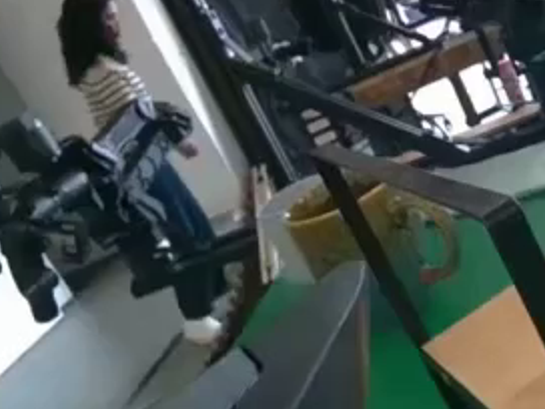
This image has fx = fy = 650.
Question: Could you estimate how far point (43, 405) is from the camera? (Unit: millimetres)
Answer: I'd say 3517 millimetres.

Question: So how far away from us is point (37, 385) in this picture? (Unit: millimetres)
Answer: 3783 millimetres.

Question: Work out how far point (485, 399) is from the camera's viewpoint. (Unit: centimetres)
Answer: Its depth is about 32.4 centimetres.

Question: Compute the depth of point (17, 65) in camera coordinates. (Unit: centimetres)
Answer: It's 433.9 centimetres away.

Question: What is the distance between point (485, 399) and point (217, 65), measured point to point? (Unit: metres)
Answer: They're about 0.545 metres apart.

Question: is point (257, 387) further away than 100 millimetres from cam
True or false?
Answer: False

